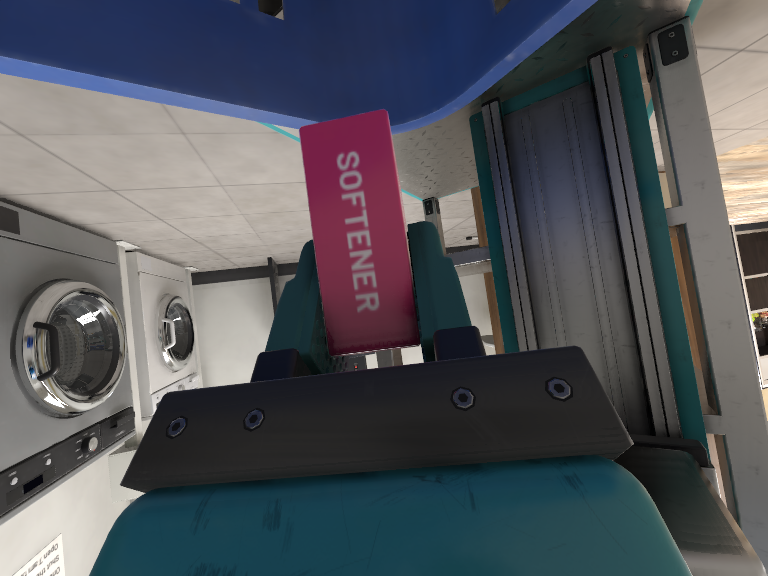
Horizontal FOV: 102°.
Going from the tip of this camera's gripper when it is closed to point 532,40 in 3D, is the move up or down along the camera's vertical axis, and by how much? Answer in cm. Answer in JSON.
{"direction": "up", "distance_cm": 16.5}

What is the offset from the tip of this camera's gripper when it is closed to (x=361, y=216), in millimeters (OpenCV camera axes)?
(-4, -13, -35)

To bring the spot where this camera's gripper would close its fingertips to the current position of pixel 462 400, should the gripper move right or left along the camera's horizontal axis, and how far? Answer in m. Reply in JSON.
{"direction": "right", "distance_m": 0.018}

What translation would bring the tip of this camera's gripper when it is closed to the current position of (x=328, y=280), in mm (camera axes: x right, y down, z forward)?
(-14, 7, -34)

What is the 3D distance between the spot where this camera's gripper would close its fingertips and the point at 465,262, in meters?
0.429

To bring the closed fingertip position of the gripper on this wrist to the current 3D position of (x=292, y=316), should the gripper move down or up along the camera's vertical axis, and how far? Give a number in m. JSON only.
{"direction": "down", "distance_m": 0.018}

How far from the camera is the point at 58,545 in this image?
163.3 centimetres

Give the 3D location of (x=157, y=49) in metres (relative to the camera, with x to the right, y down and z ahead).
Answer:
(-0.157, -0.165, 0.215)

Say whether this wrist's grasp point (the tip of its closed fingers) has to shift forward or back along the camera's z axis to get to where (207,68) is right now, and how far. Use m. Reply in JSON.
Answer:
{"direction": "forward", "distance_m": 0.100}

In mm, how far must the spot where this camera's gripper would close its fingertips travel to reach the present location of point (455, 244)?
2800

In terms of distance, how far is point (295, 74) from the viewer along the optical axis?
266mm

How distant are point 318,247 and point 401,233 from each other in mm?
26

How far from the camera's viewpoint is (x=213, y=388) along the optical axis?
2.85 inches

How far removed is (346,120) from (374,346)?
0.234ft

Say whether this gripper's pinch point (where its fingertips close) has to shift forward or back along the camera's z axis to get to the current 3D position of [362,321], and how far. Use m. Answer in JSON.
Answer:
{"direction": "back", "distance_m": 0.036}

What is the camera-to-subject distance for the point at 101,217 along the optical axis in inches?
43.75

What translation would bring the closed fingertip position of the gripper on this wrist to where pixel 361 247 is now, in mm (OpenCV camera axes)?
(-4, -3, -35)

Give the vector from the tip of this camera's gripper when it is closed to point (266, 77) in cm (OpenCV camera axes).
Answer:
(-9.3, -16.3, 12.3)

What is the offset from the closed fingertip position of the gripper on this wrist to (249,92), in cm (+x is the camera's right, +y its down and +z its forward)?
(-10.4, -14.6, 11.6)

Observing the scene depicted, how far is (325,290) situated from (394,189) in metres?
0.038
